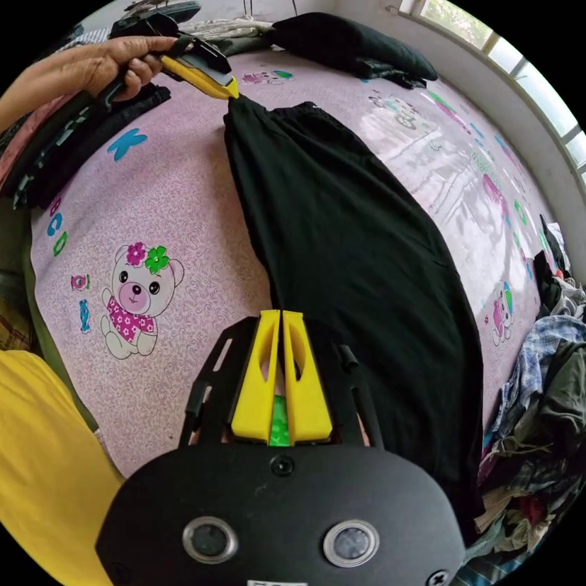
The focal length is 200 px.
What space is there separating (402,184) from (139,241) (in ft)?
1.125

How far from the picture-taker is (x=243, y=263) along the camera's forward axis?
18.8 centimetres

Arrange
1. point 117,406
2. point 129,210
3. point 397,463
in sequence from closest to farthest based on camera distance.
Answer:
point 397,463, point 117,406, point 129,210

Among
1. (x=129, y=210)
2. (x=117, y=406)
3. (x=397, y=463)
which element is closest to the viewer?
(x=397, y=463)

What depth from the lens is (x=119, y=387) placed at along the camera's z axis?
5.72 inches

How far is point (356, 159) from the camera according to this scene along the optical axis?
0.735 ft

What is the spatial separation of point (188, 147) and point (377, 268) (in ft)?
0.945

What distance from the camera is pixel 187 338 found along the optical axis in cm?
16.7

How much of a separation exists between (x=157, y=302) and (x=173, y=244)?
2.46 inches

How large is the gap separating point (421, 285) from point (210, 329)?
0.224 metres

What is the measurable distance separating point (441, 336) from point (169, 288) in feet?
0.960

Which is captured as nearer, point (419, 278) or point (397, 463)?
point (397, 463)

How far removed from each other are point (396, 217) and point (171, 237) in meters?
0.254

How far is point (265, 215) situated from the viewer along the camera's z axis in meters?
0.189

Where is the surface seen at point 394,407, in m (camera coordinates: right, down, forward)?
(0.106, 0.113, 0.167)

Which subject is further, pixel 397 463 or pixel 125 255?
pixel 125 255

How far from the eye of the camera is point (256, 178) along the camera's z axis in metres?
0.194

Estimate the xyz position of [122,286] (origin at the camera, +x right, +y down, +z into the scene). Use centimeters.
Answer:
(-18.6, -1.1, 16.7)

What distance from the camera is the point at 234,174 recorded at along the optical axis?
201mm

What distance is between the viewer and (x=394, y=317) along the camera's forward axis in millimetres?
185

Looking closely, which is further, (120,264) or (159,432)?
(120,264)

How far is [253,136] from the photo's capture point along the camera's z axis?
0.204m

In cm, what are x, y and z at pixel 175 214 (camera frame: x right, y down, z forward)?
(-12.9, -9.1, 18.9)
